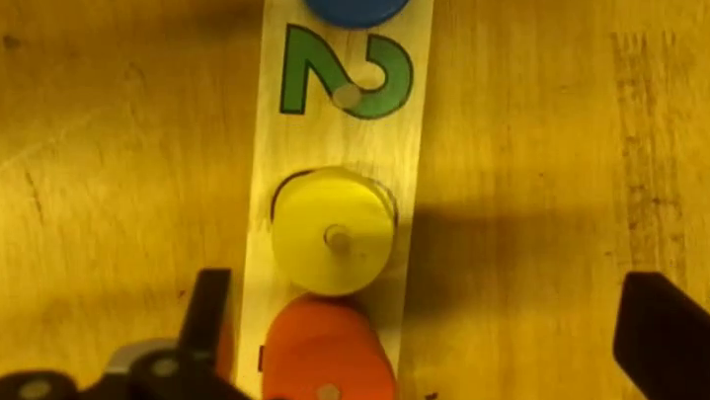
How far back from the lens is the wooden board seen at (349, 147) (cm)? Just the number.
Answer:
24
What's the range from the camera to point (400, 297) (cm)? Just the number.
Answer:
25
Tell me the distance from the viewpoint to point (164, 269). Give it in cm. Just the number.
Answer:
24
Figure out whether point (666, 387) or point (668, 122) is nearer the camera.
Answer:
point (666, 387)
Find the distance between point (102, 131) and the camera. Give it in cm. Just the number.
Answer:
23
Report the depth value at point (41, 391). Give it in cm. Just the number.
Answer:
10
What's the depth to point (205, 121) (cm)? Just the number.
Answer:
24
